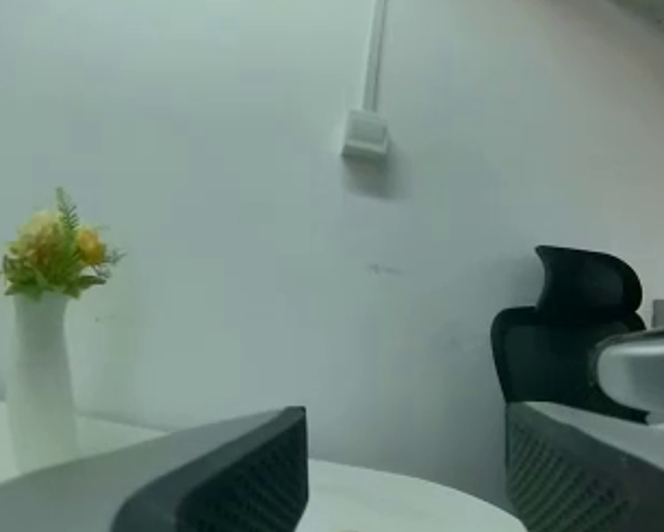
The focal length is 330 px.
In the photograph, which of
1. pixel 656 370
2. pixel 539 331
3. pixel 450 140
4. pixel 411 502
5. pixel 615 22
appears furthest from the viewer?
pixel 615 22

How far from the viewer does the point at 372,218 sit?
0.589 meters

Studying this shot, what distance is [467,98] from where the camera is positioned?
62.2cm

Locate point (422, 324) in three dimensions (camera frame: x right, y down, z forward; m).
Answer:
(0.166, 0.112, 0.591)

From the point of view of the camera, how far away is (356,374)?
22.64 inches

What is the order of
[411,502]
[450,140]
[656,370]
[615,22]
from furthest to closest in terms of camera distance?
[615,22] → [450,140] → [411,502] → [656,370]

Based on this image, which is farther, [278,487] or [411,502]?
[411,502]

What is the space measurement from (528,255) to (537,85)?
45.2cm

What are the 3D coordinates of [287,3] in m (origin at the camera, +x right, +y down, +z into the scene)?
(-0.120, -0.547, 0.588)

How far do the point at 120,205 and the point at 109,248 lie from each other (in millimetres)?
75

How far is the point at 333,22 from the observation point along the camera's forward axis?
1.960 ft

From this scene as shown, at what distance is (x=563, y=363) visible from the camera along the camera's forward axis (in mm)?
519

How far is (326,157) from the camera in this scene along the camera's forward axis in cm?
58.4

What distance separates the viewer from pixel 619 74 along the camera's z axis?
2.311 ft

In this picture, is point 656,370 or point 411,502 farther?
point 411,502

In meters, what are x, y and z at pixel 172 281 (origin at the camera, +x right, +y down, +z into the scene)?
(-0.269, 0.026, 0.548)

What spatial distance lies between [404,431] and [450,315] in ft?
0.789

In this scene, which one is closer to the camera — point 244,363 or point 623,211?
point 244,363

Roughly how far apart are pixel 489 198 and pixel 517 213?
79 mm

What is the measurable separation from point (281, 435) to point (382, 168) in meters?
0.571

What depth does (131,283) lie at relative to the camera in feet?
1.762

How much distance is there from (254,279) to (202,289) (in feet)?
0.293

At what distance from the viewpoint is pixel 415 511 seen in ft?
1.002
